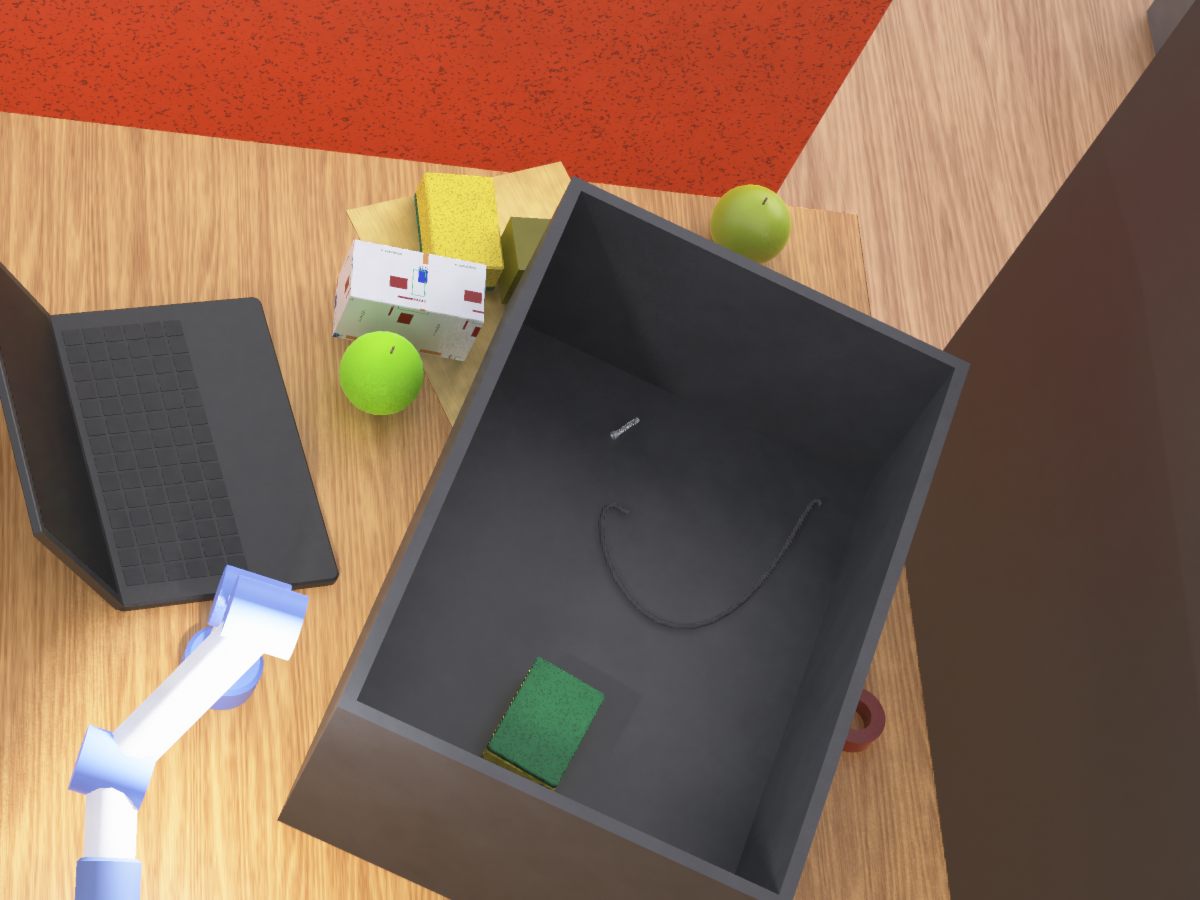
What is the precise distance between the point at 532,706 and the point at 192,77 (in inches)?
33.24

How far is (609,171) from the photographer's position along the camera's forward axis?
11.790 feet

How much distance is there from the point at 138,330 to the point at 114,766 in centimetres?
59.1

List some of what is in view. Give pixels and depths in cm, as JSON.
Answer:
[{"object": "laptop", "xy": [158, 447], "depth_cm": 297.9}, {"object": "box", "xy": [410, 298], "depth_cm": 307.2}]

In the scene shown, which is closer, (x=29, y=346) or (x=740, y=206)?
(x=29, y=346)

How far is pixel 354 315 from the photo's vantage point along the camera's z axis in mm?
3079

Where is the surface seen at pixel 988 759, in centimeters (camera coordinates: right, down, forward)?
(39.9, 31.8, 342.7)

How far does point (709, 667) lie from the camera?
3.046 metres

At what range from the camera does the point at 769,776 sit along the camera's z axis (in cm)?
300.0

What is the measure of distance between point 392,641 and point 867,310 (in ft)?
2.148

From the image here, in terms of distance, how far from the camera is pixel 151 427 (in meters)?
2.987

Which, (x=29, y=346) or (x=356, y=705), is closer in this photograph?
(x=356, y=705)

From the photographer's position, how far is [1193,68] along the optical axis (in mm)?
3126

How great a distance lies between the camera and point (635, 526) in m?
3.100

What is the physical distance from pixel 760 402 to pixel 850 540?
156 mm

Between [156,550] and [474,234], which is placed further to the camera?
[474,234]

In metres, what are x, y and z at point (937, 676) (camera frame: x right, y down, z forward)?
(0.362, 0.243, 3.574)

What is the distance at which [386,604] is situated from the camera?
2723 millimetres
